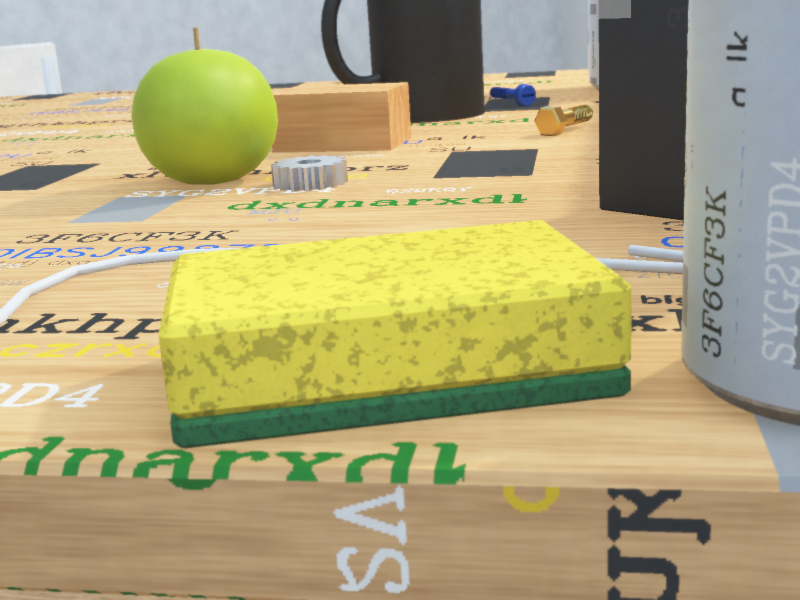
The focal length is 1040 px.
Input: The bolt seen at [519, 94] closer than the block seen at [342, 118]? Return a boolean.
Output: False
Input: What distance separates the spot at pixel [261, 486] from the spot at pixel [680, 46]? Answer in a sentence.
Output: From the spot at pixel [261, 486] to the spot at pixel [680, 46] it is 23.0cm.
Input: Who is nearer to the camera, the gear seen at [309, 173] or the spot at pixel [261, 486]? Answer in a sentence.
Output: In the comparison between the gear seen at [309, 173] and the spot at pixel [261, 486], the closer to the camera is the spot at pixel [261, 486].
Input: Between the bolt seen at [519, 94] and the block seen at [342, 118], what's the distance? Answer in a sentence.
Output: The block seen at [342, 118] lies at a distance from the bolt seen at [519, 94] of about 19.0cm.
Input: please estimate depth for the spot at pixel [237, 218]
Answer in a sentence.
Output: The distance between the lens and the spot at pixel [237, 218] is 41.7cm.
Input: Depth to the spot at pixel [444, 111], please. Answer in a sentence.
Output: The spot at pixel [444, 111] lies at roughly 66.8cm from the camera.
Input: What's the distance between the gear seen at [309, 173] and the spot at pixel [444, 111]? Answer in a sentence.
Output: The 3D distance between the gear seen at [309, 173] and the spot at pixel [444, 111] comes to 22.5cm.
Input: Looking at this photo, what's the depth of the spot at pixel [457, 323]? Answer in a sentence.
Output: The camera is separated from the spot at pixel [457, 323] by 20.8cm.
